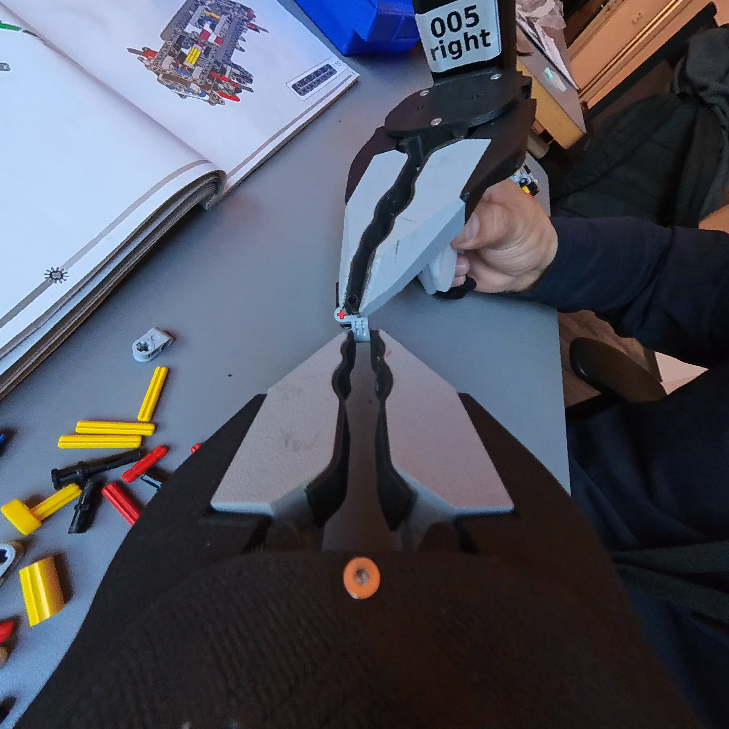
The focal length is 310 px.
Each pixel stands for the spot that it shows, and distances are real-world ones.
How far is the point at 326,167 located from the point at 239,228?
0.108 m

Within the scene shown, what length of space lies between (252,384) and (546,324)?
31.6cm

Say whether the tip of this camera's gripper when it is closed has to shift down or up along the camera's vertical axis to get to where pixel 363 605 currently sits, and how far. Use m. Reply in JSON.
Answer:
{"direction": "down", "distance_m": 0.052}

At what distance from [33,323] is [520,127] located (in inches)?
8.27

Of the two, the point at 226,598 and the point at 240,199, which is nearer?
the point at 226,598

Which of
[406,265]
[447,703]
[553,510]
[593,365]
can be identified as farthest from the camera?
[593,365]

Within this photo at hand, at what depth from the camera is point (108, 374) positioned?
0.405 ft

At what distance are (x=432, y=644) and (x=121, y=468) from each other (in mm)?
123

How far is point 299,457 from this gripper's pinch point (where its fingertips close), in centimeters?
8.8

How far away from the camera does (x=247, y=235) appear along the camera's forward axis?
18.2 centimetres

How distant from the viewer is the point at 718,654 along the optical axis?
182 mm

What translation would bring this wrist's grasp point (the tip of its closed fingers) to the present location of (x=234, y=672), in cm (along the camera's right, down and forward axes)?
(-1.7, 5.6, -11.2)

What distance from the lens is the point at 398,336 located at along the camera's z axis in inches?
8.45

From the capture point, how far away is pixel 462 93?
16.5 cm

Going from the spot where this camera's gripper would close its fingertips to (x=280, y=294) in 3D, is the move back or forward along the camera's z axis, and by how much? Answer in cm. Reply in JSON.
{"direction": "forward", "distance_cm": 2.6}

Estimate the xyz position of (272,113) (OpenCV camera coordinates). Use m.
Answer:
(-0.068, -0.186, 0.227)

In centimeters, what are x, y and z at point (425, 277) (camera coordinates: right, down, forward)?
(3.2, -4.6, 16.2)

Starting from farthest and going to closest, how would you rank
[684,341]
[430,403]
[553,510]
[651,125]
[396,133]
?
[651,125]
[684,341]
[396,133]
[430,403]
[553,510]

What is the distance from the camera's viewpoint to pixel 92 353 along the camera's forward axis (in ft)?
0.405

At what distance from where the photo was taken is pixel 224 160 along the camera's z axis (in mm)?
189

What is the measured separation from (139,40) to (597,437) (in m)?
0.489

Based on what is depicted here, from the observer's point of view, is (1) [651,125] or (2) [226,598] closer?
(2) [226,598]

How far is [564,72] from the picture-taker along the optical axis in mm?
625

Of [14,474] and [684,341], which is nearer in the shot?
[14,474]

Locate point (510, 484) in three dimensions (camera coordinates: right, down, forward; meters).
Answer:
(0.033, 0.027, 0.069)

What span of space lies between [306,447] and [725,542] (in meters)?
0.293

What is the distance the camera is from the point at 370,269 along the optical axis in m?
0.130
